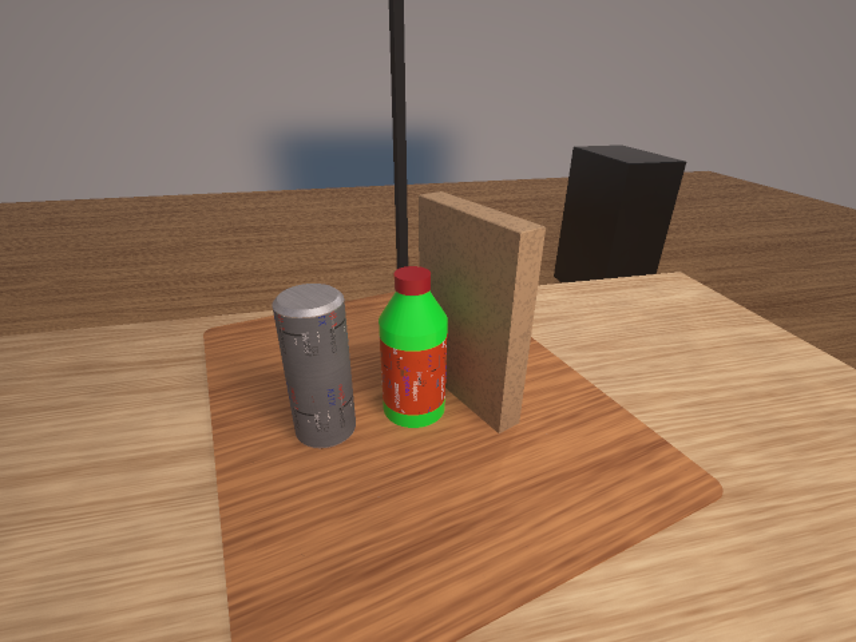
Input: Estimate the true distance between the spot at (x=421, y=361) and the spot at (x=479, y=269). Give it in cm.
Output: 8.9 centimeters.
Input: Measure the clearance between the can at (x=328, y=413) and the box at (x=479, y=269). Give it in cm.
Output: 9.8 centimeters.
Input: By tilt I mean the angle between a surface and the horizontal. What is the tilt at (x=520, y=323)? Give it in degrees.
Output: 90 degrees.
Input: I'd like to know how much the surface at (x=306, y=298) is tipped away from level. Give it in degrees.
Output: 0 degrees.
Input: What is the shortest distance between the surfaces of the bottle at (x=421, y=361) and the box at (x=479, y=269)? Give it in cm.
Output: 1.2 centimeters.
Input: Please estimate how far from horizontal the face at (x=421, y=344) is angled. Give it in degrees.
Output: 90 degrees.
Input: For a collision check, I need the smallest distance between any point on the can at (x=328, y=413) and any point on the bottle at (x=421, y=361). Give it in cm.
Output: 2.8 centimeters.
